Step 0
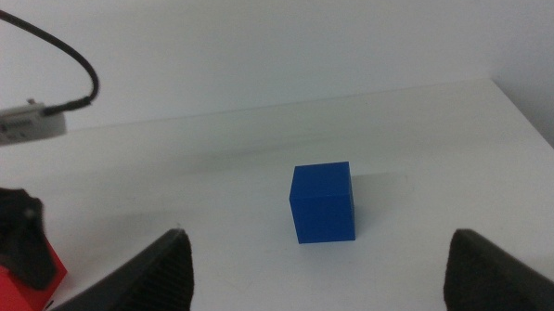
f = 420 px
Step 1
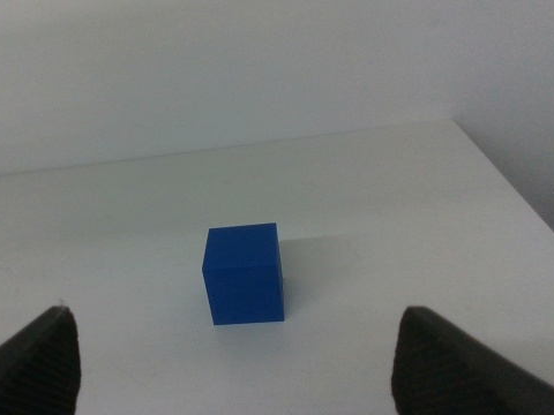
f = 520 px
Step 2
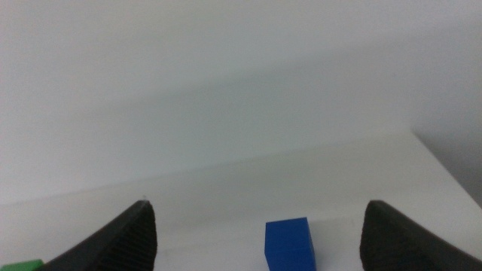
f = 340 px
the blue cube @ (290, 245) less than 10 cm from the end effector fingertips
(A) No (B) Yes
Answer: A
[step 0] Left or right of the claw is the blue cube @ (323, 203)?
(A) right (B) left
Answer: A
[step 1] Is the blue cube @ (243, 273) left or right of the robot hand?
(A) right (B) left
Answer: A
